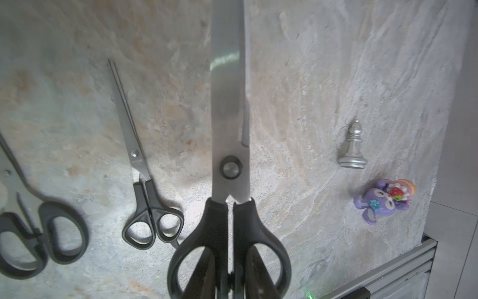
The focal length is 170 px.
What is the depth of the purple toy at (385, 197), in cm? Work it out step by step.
True size ~ 7.5 cm
Edge pixels: (361, 209), (414, 185)
Apparent size = sqrt((414 - 361)**2 + (209 - 185)**2) = 58 px
Distance = focal length * true size / apparent size = 170 * 7.5 / 58 = 22.0 cm
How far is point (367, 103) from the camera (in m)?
0.208
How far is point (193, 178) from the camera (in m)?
0.157
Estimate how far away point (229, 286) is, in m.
0.069
